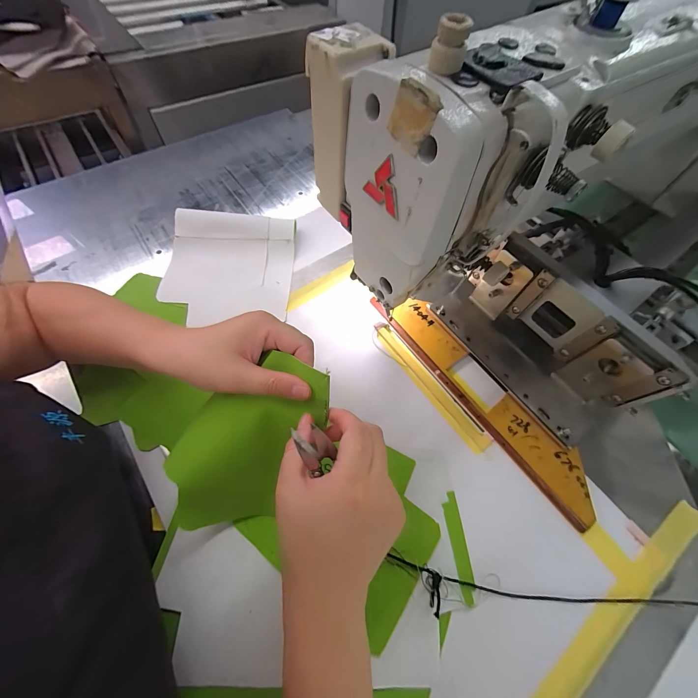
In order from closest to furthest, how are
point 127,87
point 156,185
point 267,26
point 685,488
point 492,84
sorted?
point 492,84
point 685,488
point 156,185
point 127,87
point 267,26

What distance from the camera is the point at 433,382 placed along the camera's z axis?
1.191 feet

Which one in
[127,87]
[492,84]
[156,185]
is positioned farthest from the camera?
[127,87]

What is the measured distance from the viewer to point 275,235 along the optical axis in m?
0.440

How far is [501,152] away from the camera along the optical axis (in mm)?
180

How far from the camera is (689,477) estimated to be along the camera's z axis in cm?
32.3

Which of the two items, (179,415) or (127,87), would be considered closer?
(179,415)

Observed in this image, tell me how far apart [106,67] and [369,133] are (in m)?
0.928

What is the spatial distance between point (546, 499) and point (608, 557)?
6.7 centimetres

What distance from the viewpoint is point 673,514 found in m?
0.305

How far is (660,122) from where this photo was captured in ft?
0.920

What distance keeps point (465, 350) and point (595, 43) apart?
269 millimetres

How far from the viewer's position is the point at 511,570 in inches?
11.05

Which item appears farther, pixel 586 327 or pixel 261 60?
pixel 261 60

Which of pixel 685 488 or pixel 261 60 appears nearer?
pixel 685 488

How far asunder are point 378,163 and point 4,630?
1.125 ft

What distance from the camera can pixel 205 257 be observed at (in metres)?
0.432

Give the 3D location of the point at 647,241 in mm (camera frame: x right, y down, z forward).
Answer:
(485, -175, 487)

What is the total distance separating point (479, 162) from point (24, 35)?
1056mm

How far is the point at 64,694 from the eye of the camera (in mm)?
158

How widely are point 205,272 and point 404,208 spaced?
1.091 feet

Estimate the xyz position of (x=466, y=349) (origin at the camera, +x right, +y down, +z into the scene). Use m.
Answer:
(0.147, 0.001, 0.374)

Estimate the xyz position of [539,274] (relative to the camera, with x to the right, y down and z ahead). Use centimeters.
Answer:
(19.9, -7.8, 31.2)
